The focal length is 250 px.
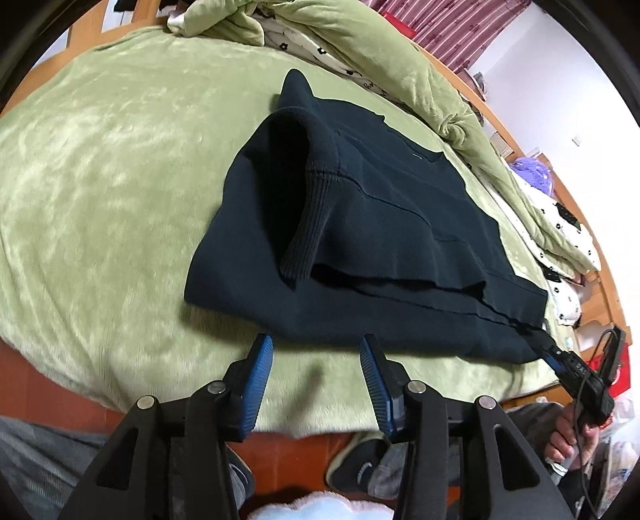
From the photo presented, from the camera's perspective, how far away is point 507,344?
0.24 m

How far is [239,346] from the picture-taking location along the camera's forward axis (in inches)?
5.37

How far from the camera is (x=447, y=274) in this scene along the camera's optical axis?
0.711 ft

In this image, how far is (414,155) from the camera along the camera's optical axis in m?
0.39

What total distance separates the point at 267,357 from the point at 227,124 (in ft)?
0.78

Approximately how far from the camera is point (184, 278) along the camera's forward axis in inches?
5.26

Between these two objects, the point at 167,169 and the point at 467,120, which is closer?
the point at 167,169

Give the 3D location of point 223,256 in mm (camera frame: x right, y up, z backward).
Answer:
(-45, 11, -113)

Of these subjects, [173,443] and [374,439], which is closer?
[173,443]

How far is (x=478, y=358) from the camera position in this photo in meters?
0.24

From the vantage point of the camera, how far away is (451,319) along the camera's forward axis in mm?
206

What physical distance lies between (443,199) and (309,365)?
0.35 metres

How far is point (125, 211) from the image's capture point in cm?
12.5

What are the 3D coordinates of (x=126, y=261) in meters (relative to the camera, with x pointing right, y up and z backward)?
(-0.115, 0.010, -0.116)

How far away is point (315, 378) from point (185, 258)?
0.369 feet

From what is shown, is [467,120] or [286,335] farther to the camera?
[467,120]

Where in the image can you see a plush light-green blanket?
(100, 191)

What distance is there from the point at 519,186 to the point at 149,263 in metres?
1.10
